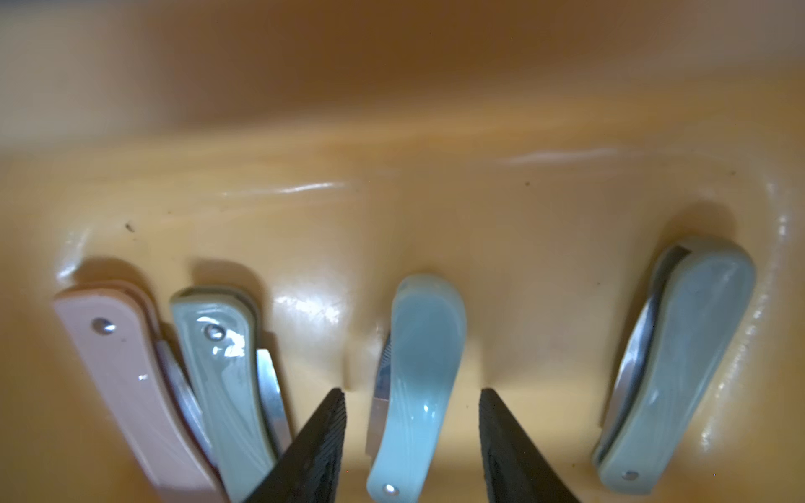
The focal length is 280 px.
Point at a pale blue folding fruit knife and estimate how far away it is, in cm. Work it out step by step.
Location: (417, 371)
Edges: (376, 382), (449, 398)
Span in the image = sqrt((449 - 376)^2 + (398 - 382)^2) = 75 px
Actual span: about 2.5 cm
Depth = focal length * actual span / span in the image = 280 * 2.5 / 75 = 9.3 cm
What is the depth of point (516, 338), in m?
0.097
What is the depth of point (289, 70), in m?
0.072
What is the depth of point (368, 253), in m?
0.087
